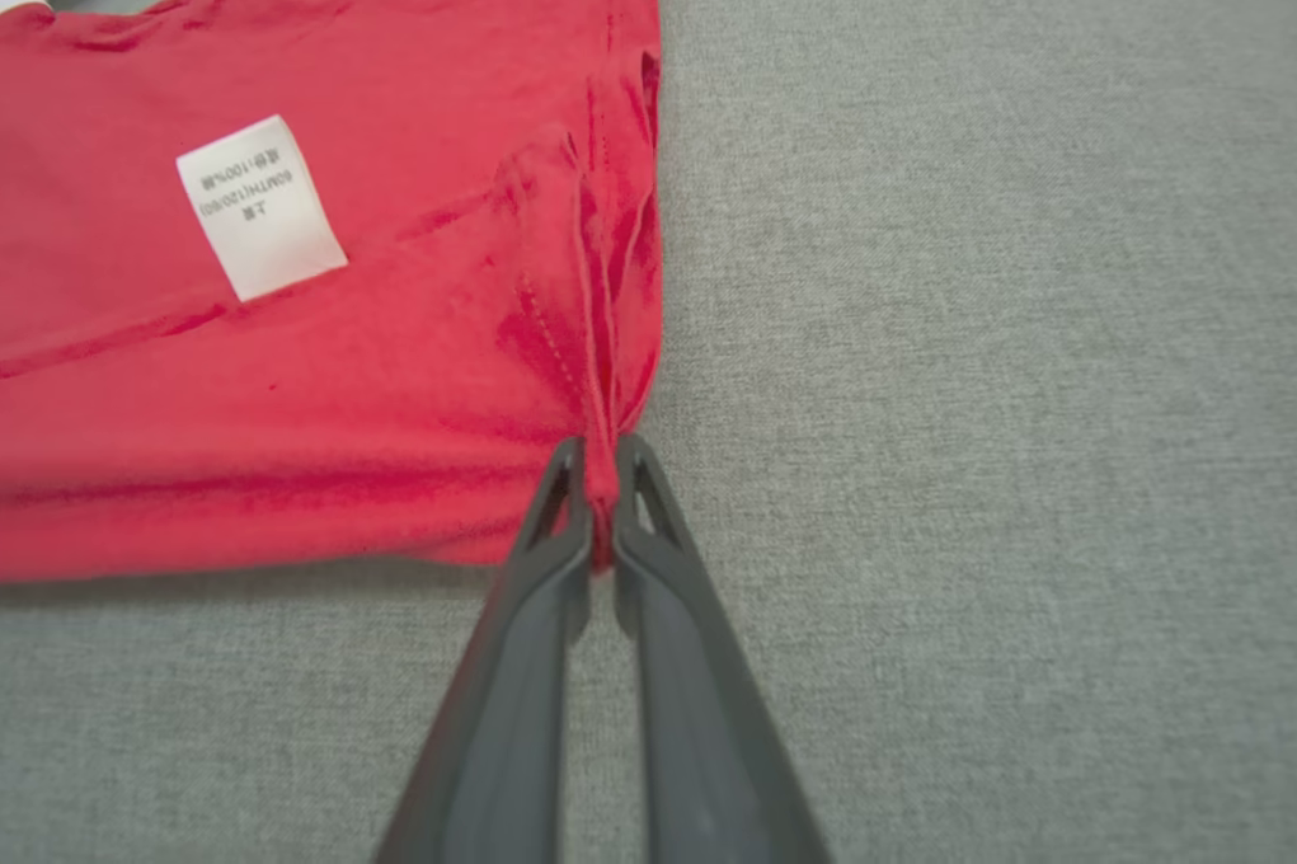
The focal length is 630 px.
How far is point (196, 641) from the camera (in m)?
0.137
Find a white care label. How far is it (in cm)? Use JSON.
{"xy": [249, 186], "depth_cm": 13.8}
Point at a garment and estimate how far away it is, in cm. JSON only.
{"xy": [56, 417], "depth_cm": 14.9}
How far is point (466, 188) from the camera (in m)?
0.178
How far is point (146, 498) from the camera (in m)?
0.141
